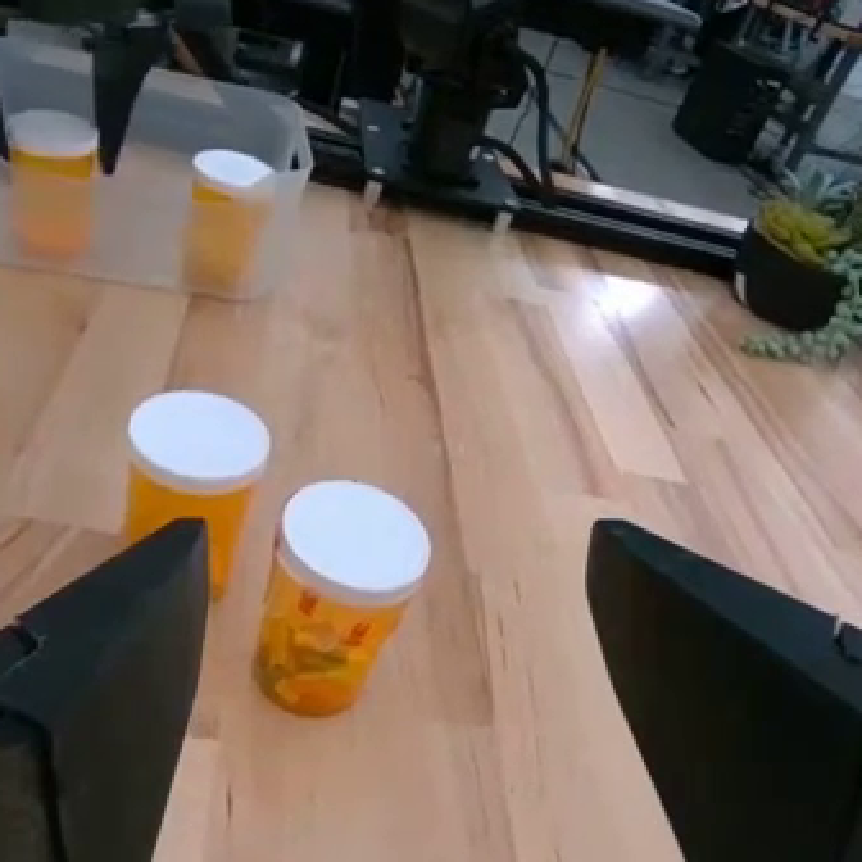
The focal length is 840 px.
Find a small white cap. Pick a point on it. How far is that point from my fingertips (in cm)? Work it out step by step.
Where the fingertips would meet: pixel (412, 552), depth ~ 10.9 cm
Small white cap: pixel (55, 134), depth ~ 43.0 cm
Forward = object depth - fingertip depth = 43.0 - 10.9 = 32.1 cm
Right of the fingertips ~ -15.3 cm
Down from the fingertips ~ -16.1 cm
Distance = sqrt(forward**2 + right**2 + down**2) = sqrt(32.1**2 + (-15.3)**2 + (-16.1)**2) = 39.0 cm
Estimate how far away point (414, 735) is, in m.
0.275
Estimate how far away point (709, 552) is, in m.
0.390
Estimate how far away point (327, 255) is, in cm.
55.6
